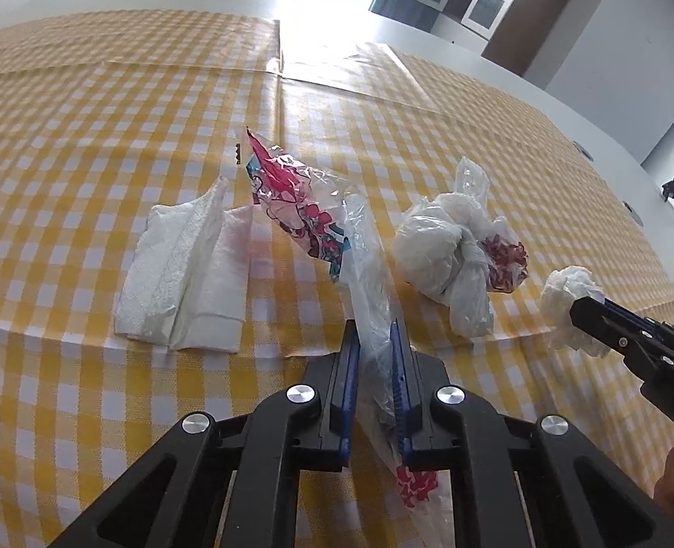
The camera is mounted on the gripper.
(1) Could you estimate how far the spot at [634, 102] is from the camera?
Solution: 165.6 cm
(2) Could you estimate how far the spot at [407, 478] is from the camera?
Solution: 10.5 cm
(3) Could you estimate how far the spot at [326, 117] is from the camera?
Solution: 26.3 cm
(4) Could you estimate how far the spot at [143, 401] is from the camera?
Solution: 10.7 cm
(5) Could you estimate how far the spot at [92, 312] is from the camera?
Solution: 11.8 cm
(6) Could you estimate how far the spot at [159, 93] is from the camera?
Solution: 22.0 cm
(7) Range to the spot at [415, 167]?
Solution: 25.8 cm
